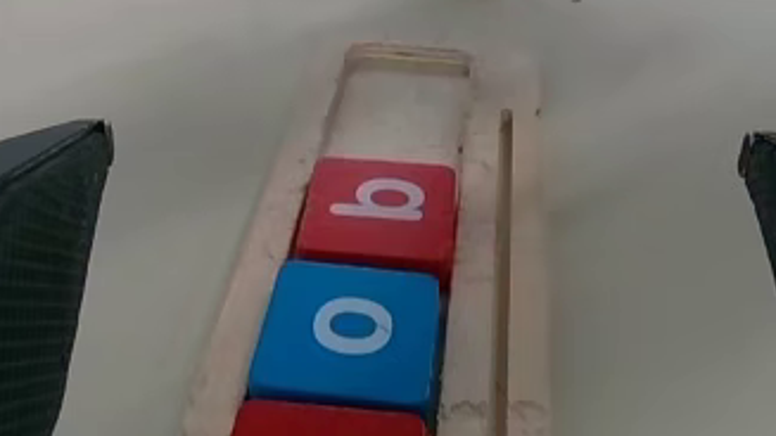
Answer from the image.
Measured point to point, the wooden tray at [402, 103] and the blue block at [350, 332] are 3 inches apart.
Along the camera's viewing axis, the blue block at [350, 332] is 6 inches out.
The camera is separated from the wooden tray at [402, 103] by 9 inches.
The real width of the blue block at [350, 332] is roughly 1 inch.
